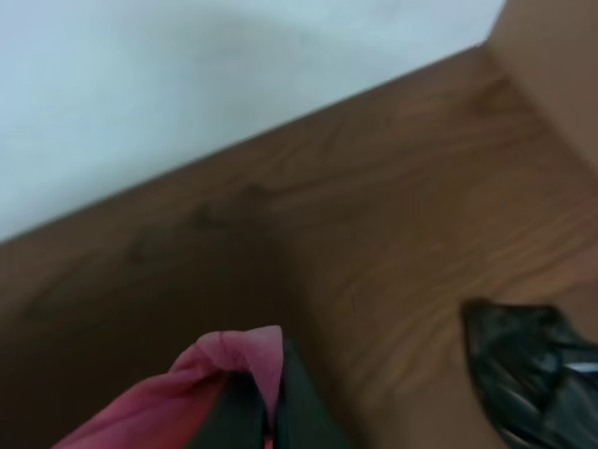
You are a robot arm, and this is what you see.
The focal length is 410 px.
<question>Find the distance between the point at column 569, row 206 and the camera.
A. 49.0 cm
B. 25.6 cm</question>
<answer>A</answer>
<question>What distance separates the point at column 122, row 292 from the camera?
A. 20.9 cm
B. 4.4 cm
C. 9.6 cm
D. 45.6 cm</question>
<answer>D</answer>
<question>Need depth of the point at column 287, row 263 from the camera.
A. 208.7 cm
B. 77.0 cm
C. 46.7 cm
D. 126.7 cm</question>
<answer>C</answer>
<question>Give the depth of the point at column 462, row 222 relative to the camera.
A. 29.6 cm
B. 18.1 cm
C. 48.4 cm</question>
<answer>C</answer>
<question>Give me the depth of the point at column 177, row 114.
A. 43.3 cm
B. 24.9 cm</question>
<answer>A</answer>
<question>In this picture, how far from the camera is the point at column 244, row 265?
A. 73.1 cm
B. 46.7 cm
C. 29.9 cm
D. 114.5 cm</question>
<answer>B</answer>
